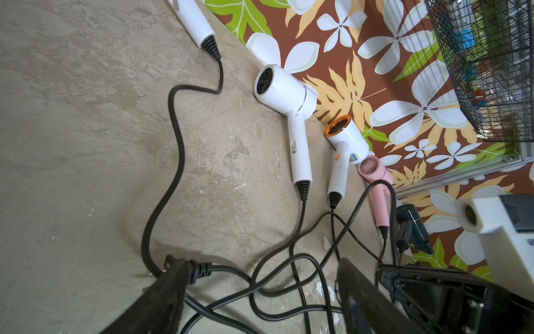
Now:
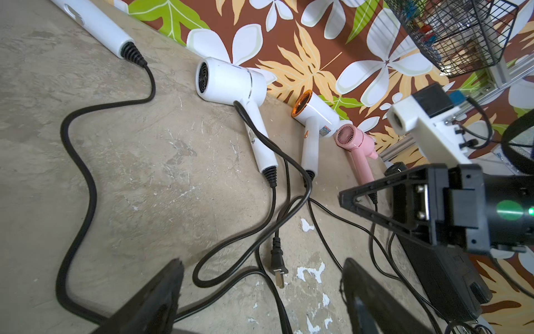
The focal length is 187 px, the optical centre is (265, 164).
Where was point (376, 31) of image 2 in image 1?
[424, 78]
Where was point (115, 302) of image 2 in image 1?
hidden
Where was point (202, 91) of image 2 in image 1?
[259, 93]
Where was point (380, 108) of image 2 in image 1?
[404, 148]
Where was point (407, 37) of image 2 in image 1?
[451, 91]
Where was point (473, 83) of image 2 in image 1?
[499, 148]
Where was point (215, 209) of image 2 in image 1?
[259, 209]
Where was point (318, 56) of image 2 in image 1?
[363, 86]
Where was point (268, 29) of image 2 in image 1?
[325, 50]
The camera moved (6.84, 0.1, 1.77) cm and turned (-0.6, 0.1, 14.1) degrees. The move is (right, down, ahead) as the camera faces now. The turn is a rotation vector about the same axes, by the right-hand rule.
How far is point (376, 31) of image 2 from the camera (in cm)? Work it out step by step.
Same point in image 1: (424, 78)
Lens distortion: small, but non-square pixels can throw off triangulation
Depth by eye ≈ 44.8 cm
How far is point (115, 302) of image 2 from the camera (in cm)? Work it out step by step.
Same point in image 1: hidden, so can't triangulate
Depth by eye ≈ 14.7 cm
